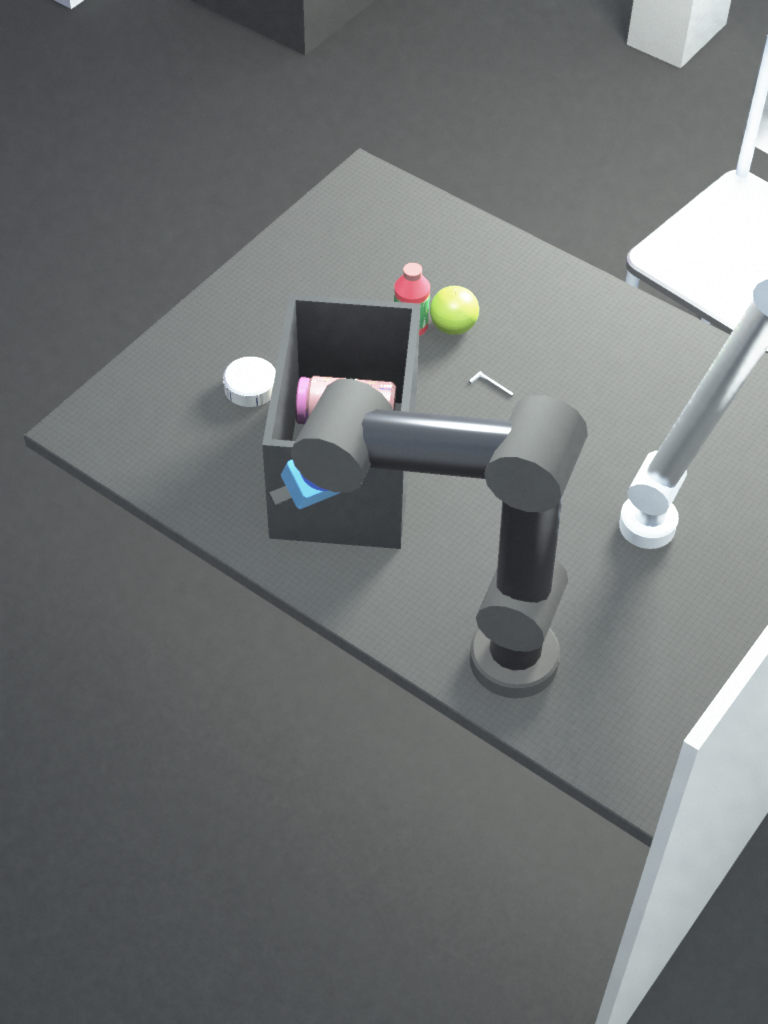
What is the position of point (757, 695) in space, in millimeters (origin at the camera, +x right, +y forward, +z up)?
(492, 2161, -242)

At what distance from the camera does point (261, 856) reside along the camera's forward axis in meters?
3.109

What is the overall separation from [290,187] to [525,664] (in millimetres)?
2283

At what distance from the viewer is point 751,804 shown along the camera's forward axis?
2.831m

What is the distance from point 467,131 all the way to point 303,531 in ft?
7.368

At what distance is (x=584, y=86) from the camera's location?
14.881 ft

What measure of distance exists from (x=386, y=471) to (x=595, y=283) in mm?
699

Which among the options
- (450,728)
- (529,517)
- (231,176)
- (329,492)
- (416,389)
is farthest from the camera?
(231,176)

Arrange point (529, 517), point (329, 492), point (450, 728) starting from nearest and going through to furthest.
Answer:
point (529, 517)
point (329, 492)
point (450, 728)

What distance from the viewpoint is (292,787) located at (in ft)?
10.498

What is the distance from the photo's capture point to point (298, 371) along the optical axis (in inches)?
102.62

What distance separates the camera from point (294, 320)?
2.490m

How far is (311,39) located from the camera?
4.585 metres

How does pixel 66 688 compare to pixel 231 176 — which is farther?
pixel 231 176

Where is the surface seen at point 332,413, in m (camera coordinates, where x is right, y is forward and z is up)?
(-0.063, 2.002, 0.120)

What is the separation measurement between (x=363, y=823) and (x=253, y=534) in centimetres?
89.0

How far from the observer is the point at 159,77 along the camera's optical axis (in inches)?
178.61

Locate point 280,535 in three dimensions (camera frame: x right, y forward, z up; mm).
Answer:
(-156, 2472, -35)

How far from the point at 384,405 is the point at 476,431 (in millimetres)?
133

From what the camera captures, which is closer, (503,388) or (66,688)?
(503,388)

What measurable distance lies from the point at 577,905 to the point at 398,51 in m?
2.582

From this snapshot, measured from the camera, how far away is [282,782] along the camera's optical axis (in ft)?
10.519

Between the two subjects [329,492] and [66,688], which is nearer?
[329,492]
